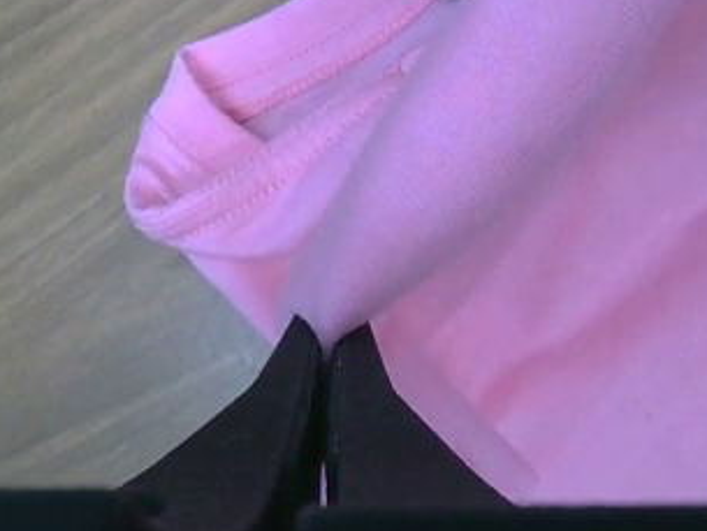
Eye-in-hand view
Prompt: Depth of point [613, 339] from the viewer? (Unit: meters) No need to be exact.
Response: That's 0.21 m.

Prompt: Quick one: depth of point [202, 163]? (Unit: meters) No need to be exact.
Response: Somewhere near 0.23 m.

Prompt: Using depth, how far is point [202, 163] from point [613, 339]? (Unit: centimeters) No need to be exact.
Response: approx 11 cm

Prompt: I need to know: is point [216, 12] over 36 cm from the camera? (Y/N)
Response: N.

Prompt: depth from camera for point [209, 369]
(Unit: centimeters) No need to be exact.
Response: The camera is 24 cm from point [209, 369].

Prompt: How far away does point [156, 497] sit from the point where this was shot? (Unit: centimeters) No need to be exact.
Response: Estimated at 8 cm.

